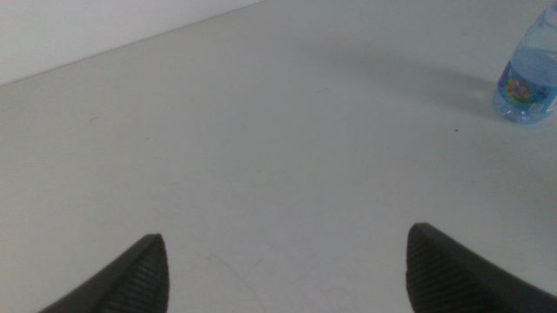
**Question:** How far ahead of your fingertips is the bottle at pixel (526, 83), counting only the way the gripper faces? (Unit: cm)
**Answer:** I'd say 28.4 centimetres.

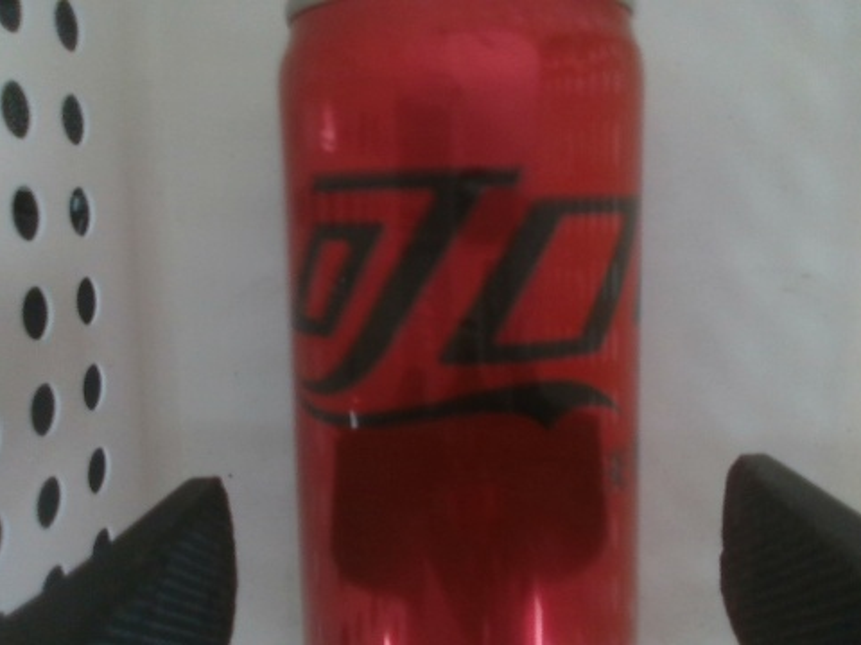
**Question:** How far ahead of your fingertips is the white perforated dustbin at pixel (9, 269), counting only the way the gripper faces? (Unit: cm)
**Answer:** I'd say 2.8 centimetres.

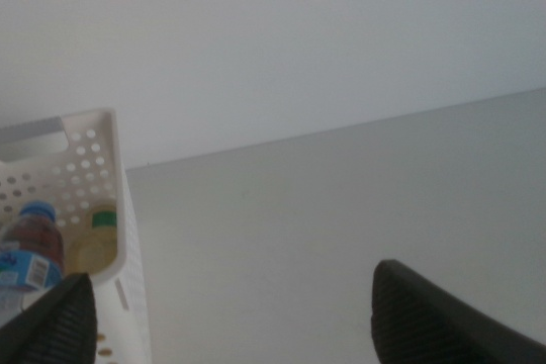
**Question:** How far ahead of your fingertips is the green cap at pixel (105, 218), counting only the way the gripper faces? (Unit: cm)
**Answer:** I'd say 31.1 centimetres.

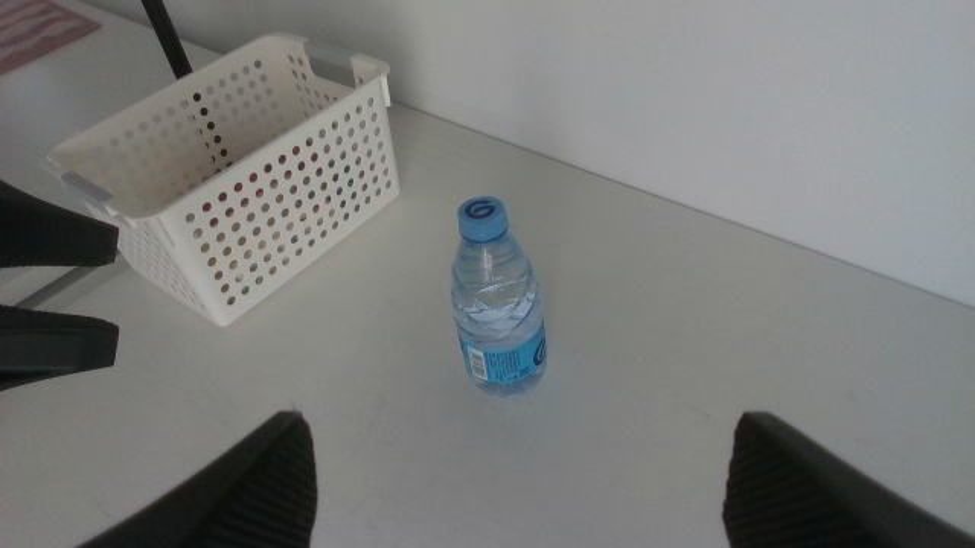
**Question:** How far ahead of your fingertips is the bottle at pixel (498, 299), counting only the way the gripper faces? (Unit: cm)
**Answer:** I'd say 32.2 centimetres.

